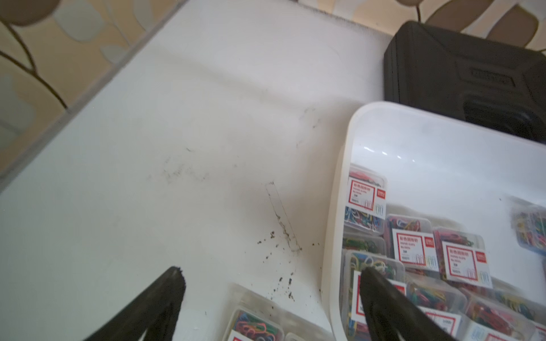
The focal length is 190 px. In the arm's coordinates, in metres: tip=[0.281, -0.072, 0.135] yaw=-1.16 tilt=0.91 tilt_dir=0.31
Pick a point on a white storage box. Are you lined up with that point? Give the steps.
White storage box: at (455, 168)
Spot straight below the gripper: (258, 270)
Gap right in the image ~ 0.265 m
Gap up in the image ~ 0.115 m
Image right, in the arm's axes = (cos(yaw), sin(yaw)) = (cos(-1.16), sin(-1.16)) = (0.399, -0.917)
Image up, in the arm's axes = (-sin(yaw), cos(yaw)) = (0.917, 0.399)
Move = gap right * image right + gap up * image up = 0.265 * (0.399, -0.917) + 0.115 * (0.917, 0.399) = (0.211, -0.197) m
Target = tip + move = (0.281, -0.072) + (0.211, -0.197) = (0.492, -0.269) m
Length of the move = sqrt(0.211**2 + (-0.197)**2) = 0.289 m
Lined up (within 0.02 m)? 0.289 >= 0.02, so no
